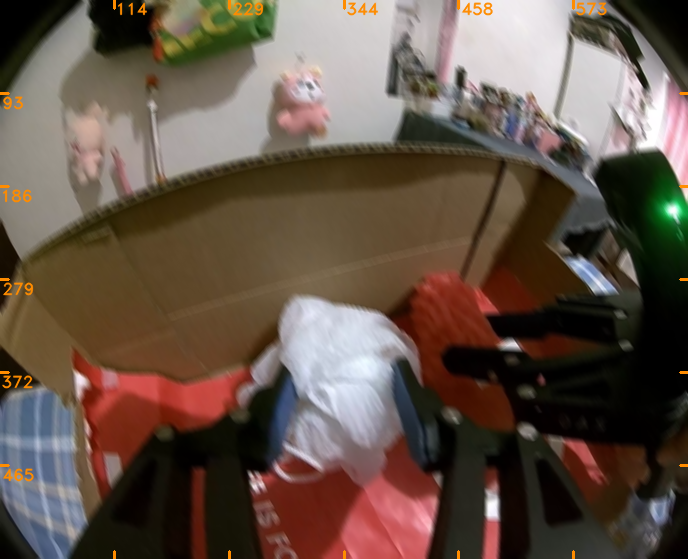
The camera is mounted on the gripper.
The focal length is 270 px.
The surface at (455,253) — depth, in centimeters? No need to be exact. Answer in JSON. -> {"value_cm": 18}
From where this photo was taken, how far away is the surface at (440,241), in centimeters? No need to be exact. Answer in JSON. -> {"value_cm": 16}
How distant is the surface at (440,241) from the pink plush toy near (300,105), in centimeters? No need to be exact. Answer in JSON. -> {"value_cm": 77}
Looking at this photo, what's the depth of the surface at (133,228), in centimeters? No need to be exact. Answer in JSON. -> {"value_cm": 8}
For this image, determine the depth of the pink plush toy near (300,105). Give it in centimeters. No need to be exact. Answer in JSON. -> {"value_cm": 65}
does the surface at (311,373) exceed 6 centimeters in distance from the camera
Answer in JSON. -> {"value": true}
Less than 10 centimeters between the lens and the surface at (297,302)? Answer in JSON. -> {"value": false}
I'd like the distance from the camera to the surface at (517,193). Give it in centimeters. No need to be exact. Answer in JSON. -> {"value_cm": 16}
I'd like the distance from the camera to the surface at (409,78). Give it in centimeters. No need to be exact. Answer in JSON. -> {"value_cm": 74}
